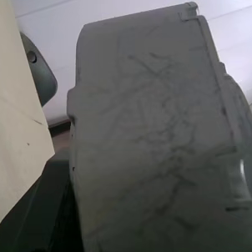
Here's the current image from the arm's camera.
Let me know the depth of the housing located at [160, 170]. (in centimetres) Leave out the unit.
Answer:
6.4
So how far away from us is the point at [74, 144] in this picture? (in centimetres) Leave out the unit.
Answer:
7.0
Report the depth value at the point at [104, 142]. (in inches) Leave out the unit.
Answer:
2.7
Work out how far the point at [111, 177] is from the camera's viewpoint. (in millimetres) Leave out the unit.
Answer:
66
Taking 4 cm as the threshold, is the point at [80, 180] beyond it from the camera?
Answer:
yes
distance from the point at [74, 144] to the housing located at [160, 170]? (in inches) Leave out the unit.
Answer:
0.8
